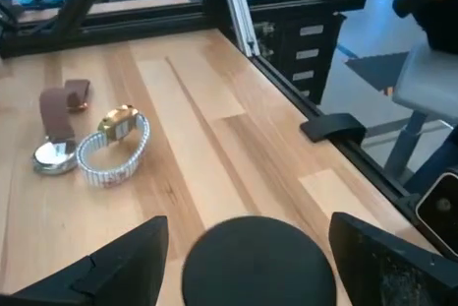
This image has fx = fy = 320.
> In the left-right direction, how far is the brown-strap watch at column 60, row 139 from the fingers?
About 6.1 inches left.
> How much approach distance remains between the fingertips and the brown-strap watch at column 60, row 139?
Around 6.8 inches forward.
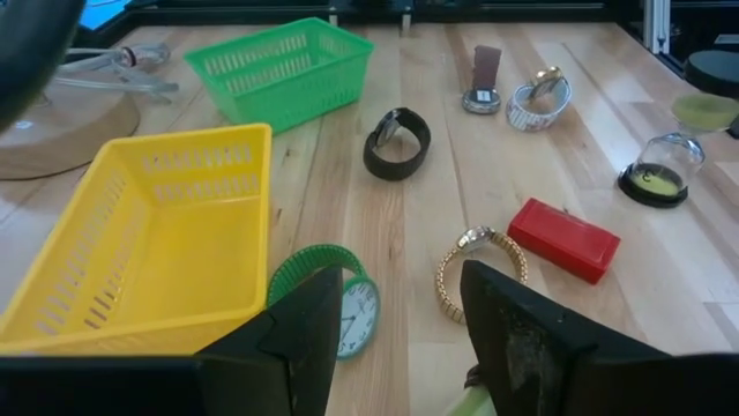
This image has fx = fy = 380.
> In the left-right direction, how far is the green-banded watch at column 360, row 317 from the fingers?
About 0.6 inches left.
> How much approach distance remains between the fingertips and the green-banded watch at column 360, row 317?
Around 2.7 inches forward.
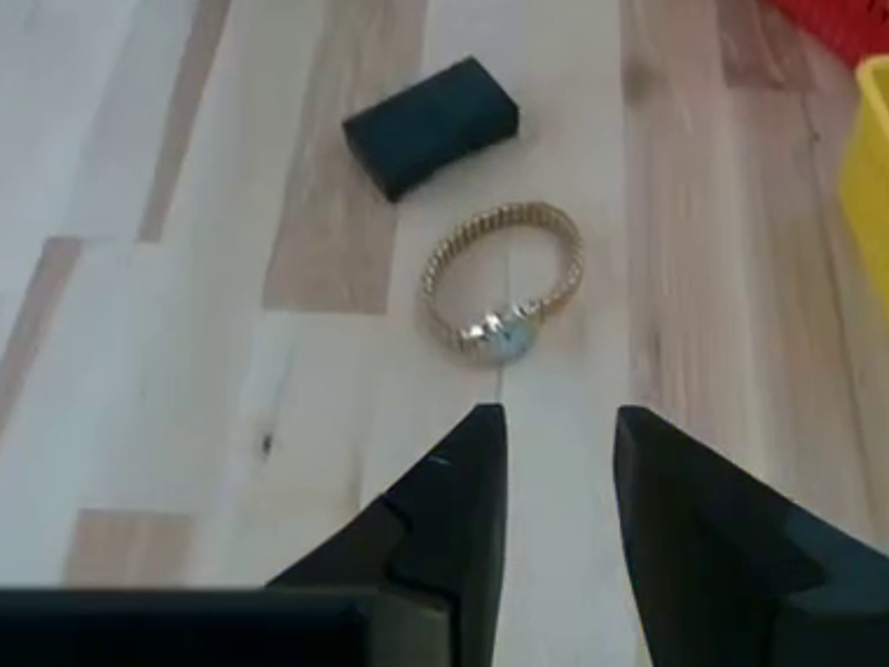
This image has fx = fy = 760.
> In the left-right direction, how far is the dark block at column 429, row 125 from the fingers?
About 1.4 inches left.
> How much approach distance remains between the fingertips and the dark block at column 429, row 125?
Around 7.9 inches forward.
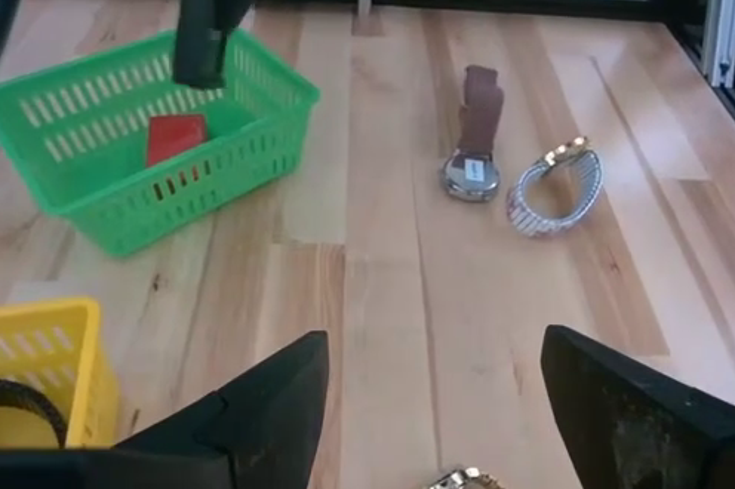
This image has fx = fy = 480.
> In the left-right direction, how far is the brown-strapped watch at column 471, row 141 from the fingers?
About 1.5 inches right.
> How much approach distance remains between the fingertips and the brown-strapped watch at column 471, row 141?
Around 9.2 inches forward.
